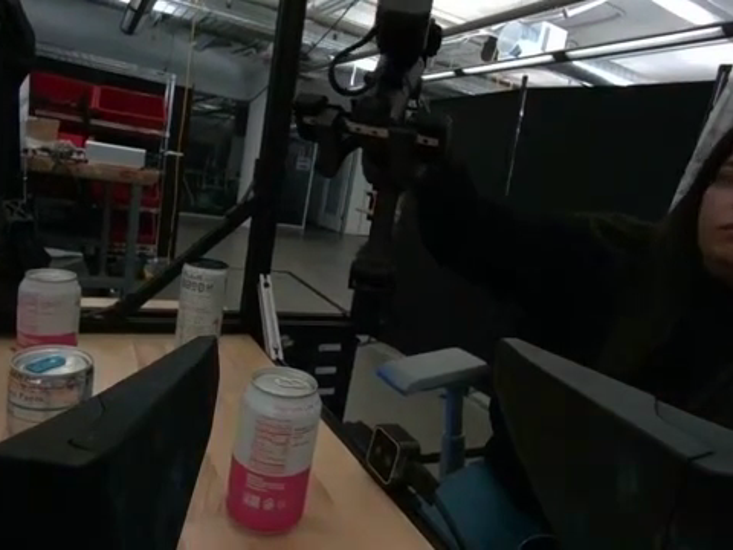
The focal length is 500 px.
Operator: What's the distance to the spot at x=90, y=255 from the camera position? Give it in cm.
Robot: about 331.2 centimetres
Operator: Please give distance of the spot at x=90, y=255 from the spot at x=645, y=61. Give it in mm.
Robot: about 4280 millimetres
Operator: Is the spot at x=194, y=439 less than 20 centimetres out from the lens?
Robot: yes
